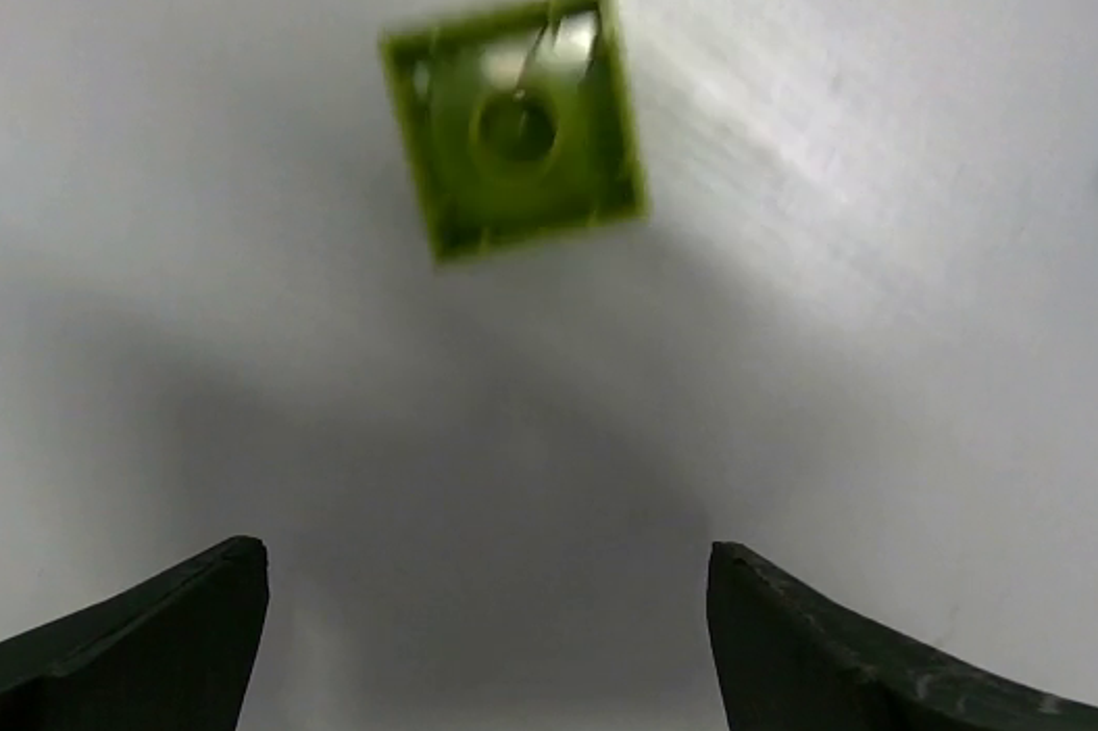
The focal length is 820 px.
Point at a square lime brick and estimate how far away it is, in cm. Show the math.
Position in the image: (511, 94)
Edge pixels: (492, 10), (545, 235)
Size in the image = sqrt((545 - 492)**2 + (235 - 10)**2) = 231 px
Actual size ~ 3.4 cm
Distance from the camera = focal length * actual size / size in the image = 820 * 3.4 / 231 = 12.1 cm
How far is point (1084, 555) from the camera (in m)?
0.155
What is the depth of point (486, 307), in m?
0.144
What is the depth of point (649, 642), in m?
0.167
